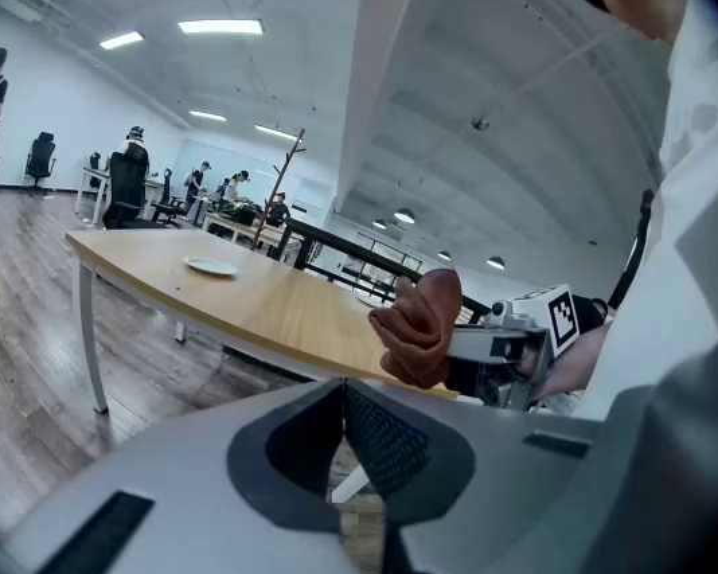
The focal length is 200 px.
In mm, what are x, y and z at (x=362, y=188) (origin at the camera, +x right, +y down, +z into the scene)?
(139, -3006, 5820)

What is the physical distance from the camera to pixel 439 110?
2.637 metres

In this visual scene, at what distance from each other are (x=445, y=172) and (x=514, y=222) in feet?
8.127

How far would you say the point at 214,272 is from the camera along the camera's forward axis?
513 mm

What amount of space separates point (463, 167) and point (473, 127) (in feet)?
7.586

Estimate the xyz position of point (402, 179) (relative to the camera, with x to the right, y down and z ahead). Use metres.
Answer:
(1.219, -2.884, 5.035)

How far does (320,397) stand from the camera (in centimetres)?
8.8

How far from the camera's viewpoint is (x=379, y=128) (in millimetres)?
3510

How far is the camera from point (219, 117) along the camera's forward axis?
3.405 metres

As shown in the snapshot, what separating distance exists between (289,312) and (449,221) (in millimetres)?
6759

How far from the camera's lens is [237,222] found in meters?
1.990

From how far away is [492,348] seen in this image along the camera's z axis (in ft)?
0.588

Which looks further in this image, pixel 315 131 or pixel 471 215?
pixel 471 215

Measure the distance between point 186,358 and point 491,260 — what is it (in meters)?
6.419

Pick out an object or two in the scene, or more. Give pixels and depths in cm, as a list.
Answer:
- plate (213,268): 55.4 cm

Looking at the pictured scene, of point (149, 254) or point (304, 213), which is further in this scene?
point (304, 213)

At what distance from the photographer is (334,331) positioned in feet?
1.841
